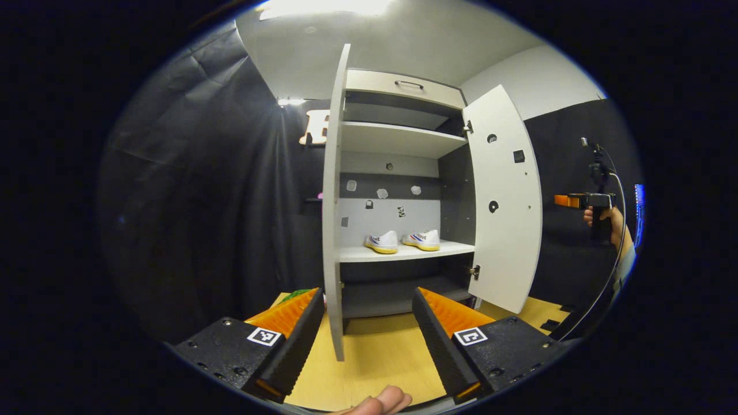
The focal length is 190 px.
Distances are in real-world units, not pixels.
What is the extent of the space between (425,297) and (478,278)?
49.9 centimetres

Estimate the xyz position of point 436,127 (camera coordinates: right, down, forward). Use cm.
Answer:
(32.6, -45.1, 76.2)

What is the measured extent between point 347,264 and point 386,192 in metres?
0.369

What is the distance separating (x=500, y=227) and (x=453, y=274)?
31.5 cm

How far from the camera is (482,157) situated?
495mm

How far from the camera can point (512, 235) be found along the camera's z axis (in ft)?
1.234

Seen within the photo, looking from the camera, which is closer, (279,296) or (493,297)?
(493,297)

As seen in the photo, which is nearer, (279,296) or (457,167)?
(457,167)

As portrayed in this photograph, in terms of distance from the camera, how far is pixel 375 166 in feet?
2.455

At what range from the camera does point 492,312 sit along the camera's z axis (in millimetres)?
459

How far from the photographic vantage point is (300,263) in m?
0.991

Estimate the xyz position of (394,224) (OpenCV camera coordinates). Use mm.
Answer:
(109, 68, 773)

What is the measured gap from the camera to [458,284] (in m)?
0.581

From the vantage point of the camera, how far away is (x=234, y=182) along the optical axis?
24.51 inches

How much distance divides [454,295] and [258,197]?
3.323ft

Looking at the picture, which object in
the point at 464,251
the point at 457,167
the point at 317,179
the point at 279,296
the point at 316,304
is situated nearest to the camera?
the point at 316,304

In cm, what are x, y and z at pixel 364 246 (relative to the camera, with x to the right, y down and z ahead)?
(-1.2, 14.5, 63.0)

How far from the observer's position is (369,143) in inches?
25.65

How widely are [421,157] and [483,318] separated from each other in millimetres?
802

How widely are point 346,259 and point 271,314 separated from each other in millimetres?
379

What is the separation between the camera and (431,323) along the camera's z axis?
0.292 feet

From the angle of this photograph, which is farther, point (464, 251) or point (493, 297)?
point (464, 251)

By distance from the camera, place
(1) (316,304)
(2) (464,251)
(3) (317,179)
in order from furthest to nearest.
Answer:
(3) (317,179)
(2) (464,251)
(1) (316,304)
